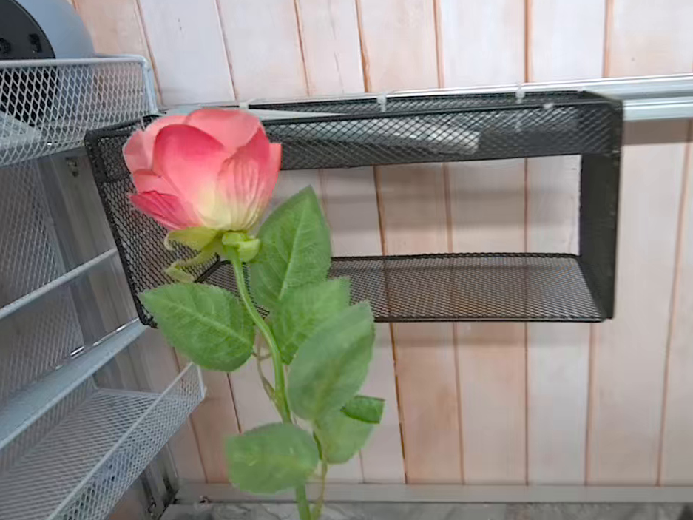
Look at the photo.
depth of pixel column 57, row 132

Approximately 0.353 metres.

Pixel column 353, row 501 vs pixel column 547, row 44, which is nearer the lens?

Pixel column 547, row 44.

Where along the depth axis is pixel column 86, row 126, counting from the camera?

Approximately 0.370 metres.

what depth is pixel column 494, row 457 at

Approximately 0.517 metres.

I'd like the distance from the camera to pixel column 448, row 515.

Approximately 0.491 metres.

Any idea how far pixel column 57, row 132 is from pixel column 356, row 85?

Approximately 0.214 metres.

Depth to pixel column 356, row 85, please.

Approximately 0.434 metres.

